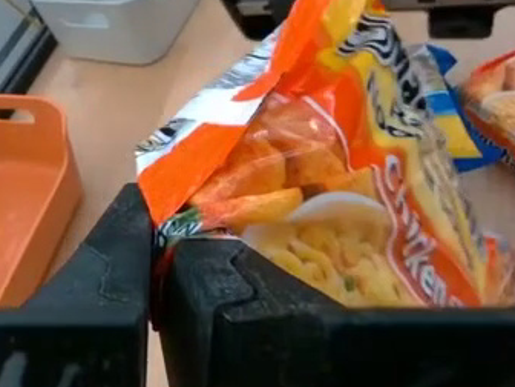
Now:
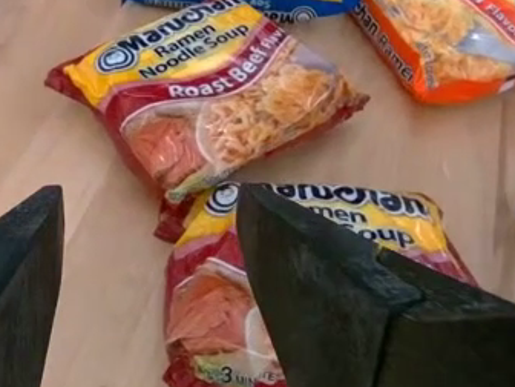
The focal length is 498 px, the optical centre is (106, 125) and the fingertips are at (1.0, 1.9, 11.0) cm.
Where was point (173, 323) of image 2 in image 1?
out of view
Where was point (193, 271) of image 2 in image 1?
out of view
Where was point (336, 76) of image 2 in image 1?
[511, 252]
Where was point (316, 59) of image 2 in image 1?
[486, 232]
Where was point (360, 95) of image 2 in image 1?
out of view
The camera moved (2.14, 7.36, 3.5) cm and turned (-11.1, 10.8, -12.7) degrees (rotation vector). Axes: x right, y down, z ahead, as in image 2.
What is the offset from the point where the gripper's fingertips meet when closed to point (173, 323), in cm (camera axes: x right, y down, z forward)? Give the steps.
In image 1: out of view, so can't triangulate
Estimated depth ≈ 18.1 cm
Right of the camera = (x − centre x) × depth / focal length = (173 − 106) × 18.1 / 498 = 2.4 cm
Down from the camera = (y − centre y) × depth / focal length = (323 − 125) × 18.1 / 498 = 7.2 cm
From the fingertips = (right, down, depth) − fingertips = (2.4, 7.2, 18.1) − (1.0, 1.9, 11.0) = (1.4, 5.3, 7.1) cm
If I closed now, would that point be between the fingertips? no
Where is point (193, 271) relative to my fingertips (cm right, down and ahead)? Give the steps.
In image 1: out of view, so can't triangulate
Estimated depth ≈ 19.4 cm
Right of the camera = (x − centre x) × depth / focal length = (193 − 106) × 19.4 / 498 = 3.4 cm
Down from the camera = (y − centre y) × depth / focal length = (271 − 125) × 19.4 / 498 = 5.7 cm
From the fingertips = (right, down, depth) − fingertips = (3.4, 5.7, 19.4) − (1.0, 1.9, 11.0) = (2.4, 3.8, 8.4) cm
If I closed now, would that point be between the fingertips? no
